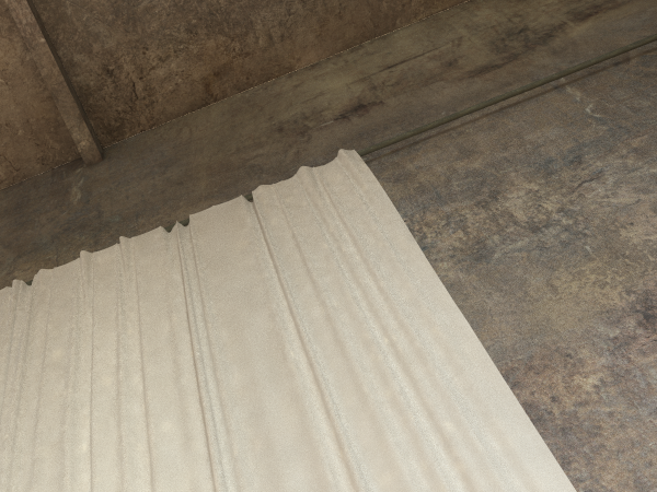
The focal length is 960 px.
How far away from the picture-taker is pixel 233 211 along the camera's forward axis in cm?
784

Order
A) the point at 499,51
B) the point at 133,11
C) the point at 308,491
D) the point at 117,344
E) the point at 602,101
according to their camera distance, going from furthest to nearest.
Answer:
the point at 133,11, the point at 499,51, the point at 602,101, the point at 117,344, the point at 308,491

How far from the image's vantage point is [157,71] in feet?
34.0

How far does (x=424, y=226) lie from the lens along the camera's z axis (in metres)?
7.02

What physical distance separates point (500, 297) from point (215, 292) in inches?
79.7

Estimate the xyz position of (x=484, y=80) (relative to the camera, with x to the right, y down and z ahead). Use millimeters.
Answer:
(1370, -1460, 8855)

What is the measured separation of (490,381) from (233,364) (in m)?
1.66

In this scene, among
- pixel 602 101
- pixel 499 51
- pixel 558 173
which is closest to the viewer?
pixel 558 173

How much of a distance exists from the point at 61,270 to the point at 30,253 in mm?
1115

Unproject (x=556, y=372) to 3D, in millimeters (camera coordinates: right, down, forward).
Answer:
(1225, 687, 5290)

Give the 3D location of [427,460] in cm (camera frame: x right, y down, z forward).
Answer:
(49, 106, 475)

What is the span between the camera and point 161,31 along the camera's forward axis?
10185mm

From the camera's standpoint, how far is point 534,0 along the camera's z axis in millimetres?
10125

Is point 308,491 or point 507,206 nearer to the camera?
point 308,491

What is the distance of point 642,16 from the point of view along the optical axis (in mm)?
8928

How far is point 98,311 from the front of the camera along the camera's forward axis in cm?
707

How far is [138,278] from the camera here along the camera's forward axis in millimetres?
7316

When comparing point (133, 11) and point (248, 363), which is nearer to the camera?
point (248, 363)

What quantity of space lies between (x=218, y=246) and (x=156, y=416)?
201 cm

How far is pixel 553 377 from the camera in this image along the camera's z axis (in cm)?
526

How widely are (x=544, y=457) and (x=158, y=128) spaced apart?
702 cm

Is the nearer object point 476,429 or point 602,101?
point 476,429

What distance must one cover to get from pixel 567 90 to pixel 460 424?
411cm
